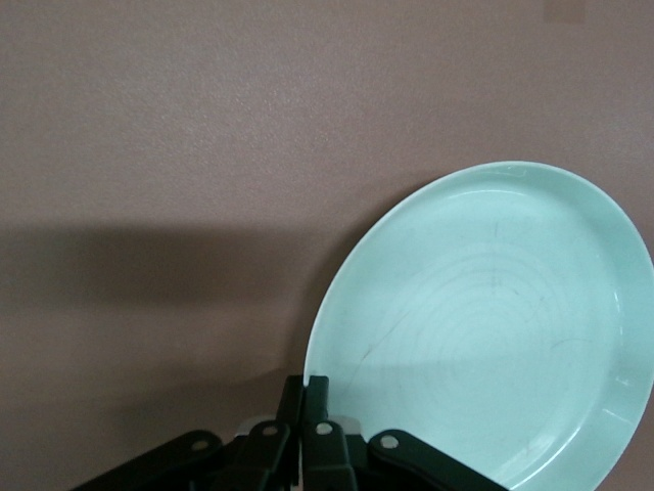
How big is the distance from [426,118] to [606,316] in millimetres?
135

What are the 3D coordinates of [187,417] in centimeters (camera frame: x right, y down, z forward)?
(-5.6, 6.6, 15.4)

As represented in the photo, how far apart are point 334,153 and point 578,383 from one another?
0.17m

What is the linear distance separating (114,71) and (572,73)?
18.7 centimetres

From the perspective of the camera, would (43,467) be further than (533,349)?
No

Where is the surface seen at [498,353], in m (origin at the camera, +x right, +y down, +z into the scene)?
(0.078, 0.048, 0.183)

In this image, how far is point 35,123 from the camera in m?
0.13

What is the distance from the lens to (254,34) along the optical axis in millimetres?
139

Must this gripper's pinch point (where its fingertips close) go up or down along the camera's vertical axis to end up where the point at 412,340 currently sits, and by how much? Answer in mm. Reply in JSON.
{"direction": "up", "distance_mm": 24}

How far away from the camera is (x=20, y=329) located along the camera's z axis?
0.13 m

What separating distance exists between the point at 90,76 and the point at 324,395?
0.13 m

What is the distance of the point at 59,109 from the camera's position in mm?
127

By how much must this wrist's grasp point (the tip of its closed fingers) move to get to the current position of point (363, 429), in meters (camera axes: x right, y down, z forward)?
(0.024, 0.014, 0.003)

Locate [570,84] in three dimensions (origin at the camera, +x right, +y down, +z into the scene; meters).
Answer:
(0.108, -0.075, 0.177)

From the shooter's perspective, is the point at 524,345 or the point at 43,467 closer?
the point at 43,467

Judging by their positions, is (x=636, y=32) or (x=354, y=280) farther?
(x=636, y=32)

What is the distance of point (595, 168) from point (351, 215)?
12.4 centimetres

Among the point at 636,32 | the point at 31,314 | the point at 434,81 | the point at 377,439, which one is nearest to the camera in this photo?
the point at 377,439

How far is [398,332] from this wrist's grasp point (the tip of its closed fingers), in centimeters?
4.8

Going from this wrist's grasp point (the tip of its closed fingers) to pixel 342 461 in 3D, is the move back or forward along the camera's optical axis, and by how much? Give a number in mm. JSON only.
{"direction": "back", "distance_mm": 68}

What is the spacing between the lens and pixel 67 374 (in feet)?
0.46

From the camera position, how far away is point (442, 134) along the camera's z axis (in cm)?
16.4

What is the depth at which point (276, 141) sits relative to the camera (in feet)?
0.48

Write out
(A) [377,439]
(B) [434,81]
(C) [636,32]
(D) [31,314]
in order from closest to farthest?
(A) [377,439] → (D) [31,314] → (B) [434,81] → (C) [636,32]

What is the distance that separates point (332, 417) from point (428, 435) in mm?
49

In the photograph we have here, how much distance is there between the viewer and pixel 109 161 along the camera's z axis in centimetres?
13.3

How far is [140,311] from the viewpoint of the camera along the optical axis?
0.14 m
